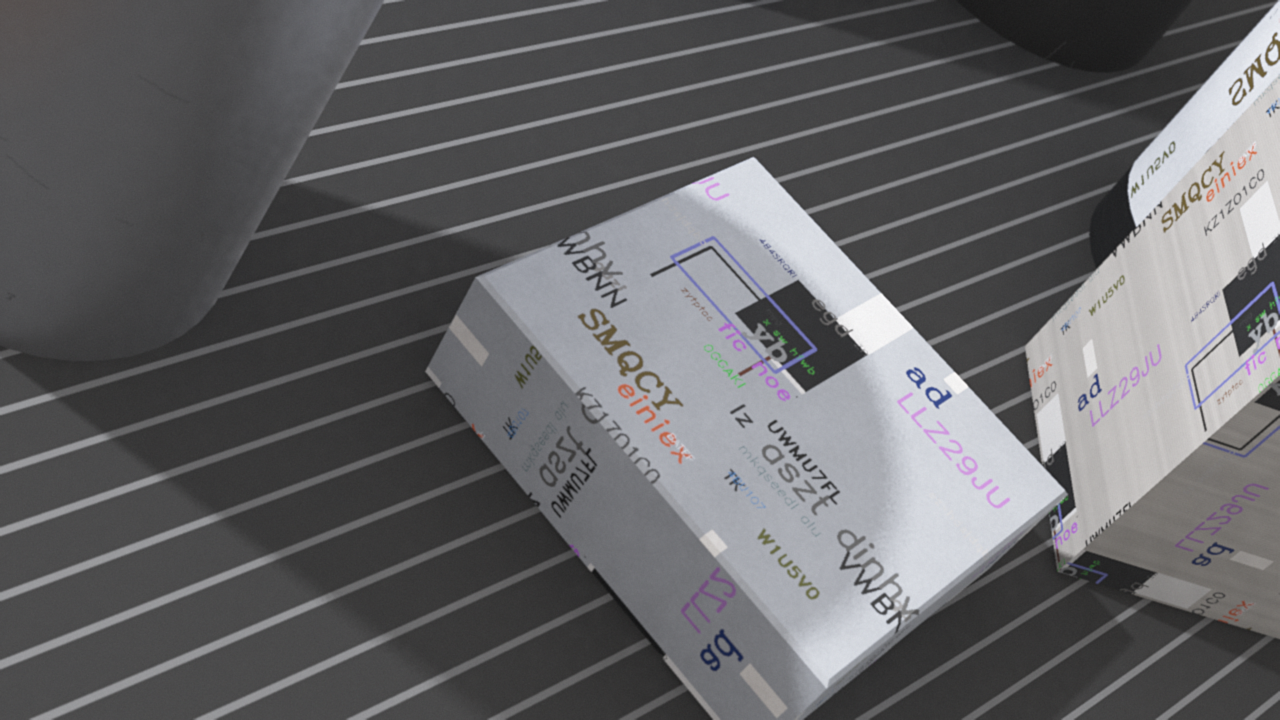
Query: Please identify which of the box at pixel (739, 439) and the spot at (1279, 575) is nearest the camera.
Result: box at pixel (739, 439)
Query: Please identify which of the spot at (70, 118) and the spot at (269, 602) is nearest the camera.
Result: spot at (70, 118)
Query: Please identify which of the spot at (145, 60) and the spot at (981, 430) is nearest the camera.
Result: spot at (145, 60)
